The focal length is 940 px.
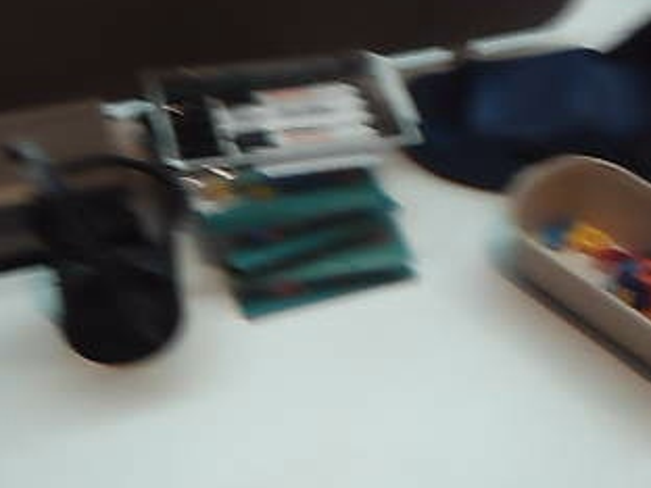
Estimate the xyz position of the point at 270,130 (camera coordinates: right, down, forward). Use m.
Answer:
(-0.039, -0.079, 0.664)

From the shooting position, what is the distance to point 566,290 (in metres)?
0.643

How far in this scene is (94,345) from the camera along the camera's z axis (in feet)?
1.964

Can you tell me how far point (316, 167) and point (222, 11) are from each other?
15.0cm

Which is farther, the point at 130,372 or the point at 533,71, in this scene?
the point at 533,71

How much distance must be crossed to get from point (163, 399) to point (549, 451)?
0.789 feet

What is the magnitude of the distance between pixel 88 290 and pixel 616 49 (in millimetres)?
442

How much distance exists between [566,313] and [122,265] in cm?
30.7

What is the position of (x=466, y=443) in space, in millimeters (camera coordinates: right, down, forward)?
(86, 122, 580)

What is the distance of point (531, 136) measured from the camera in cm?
71.6

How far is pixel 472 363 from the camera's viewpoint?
2.051 ft

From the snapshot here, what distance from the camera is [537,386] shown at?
61.5 cm

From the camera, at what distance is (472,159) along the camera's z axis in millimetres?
737

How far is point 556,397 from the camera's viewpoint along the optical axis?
61.1cm

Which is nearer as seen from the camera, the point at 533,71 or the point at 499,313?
the point at 499,313

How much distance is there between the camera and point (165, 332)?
2.007 feet

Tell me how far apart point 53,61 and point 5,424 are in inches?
10.85

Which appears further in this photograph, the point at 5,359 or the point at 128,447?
the point at 5,359

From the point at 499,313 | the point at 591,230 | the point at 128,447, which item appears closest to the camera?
the point at 128,447

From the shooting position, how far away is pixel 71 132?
710mm

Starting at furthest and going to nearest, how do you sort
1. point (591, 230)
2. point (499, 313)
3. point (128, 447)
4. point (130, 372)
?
point (591, 230)
point (499, 313)
point (130, 372)
point (128, 447)

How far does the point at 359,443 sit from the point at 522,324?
6.00 inches

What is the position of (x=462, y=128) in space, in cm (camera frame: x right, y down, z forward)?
(10.4, -8.8, 73.8)
